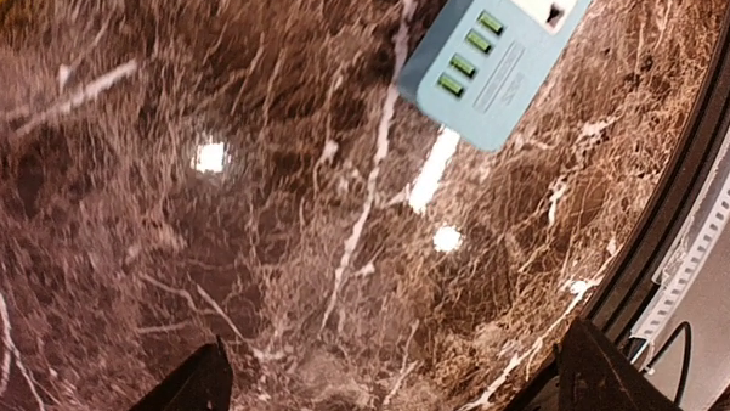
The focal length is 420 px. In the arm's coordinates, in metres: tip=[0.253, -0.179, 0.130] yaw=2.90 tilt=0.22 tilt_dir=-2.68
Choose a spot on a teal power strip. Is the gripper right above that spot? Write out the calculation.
Teal power strip: pixel (477, 68)
Going straight down, the gripper lands at: (331, 192)
Gap right in the image ~ 0.061 m
Gap up in the image ~ 0.061 m
Image right, in the arm's axes = (cos(yaw), sin(yaw)) = (cos(2.90), sin(2.90)) = (-0.971, 0.239)
Image up, in the arm's axes = (-sin(yaw), cos(yaw)) = (-0.239, -0.971)
Move = gap right * image right + gap up * image up = 0.061 * (-0.971, 0.239) + 0.061 * (-0.239, -0.971) = (-0.074, -0.045) m
New position = tip + move = (0.253, -0.179) + (-0.074, -0.045) = (0.179, -0.224) m
Length of the move = sqrt((-0.074)**2 + (-0.045)**2) = 0.087 m
Lined up (within 0.02 m)? 0.087 >= 0.02, so no
